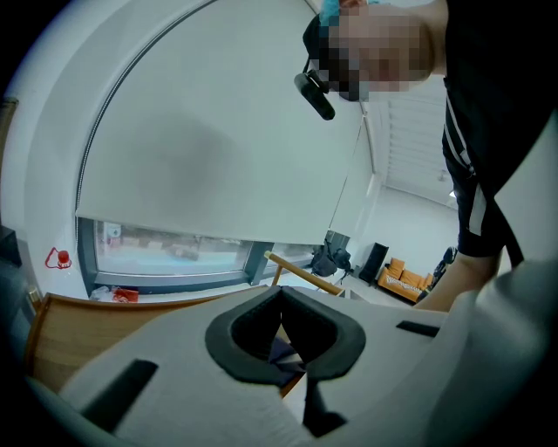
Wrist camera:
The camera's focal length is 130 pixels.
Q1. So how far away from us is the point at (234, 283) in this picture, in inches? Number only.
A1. 30.8

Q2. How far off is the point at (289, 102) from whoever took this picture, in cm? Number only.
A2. 54.5

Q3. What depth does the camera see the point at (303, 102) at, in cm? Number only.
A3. 60.6

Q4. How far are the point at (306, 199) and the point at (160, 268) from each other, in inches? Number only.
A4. 39.5

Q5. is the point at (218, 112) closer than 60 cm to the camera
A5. yes

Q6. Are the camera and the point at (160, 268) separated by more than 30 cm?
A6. yes

